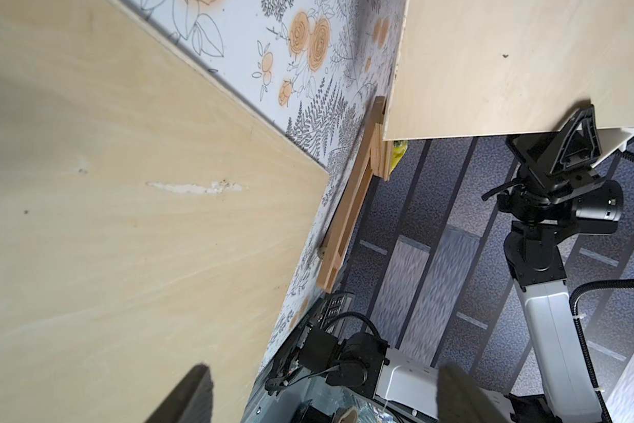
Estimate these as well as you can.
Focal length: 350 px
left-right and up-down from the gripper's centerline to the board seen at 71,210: 8 centimetres to the left and 3 centimetres up.
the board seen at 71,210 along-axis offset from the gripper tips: 4 centimetres.
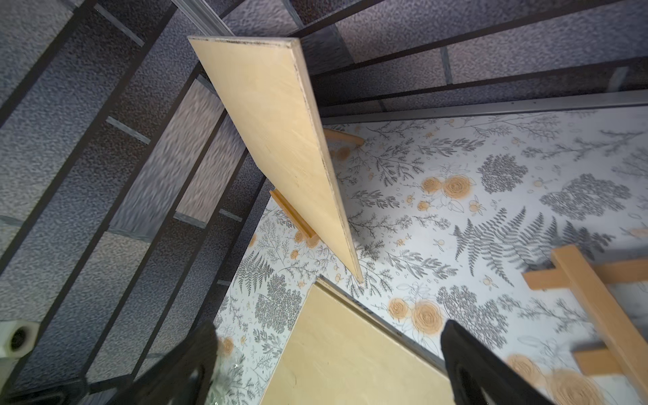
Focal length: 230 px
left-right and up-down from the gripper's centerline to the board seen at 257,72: 7 centimetres to the left and 10 centimetres up.
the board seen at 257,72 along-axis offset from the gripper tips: 18 centimetres.
